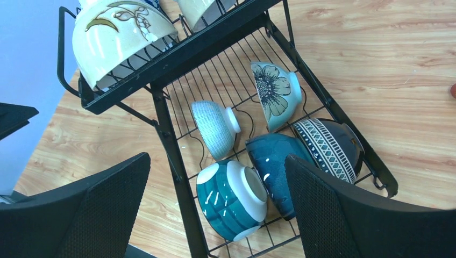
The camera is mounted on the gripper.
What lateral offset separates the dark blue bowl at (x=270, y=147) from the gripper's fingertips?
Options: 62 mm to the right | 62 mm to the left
62 mm to the right

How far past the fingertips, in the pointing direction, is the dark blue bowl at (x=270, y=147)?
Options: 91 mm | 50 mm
91 mm

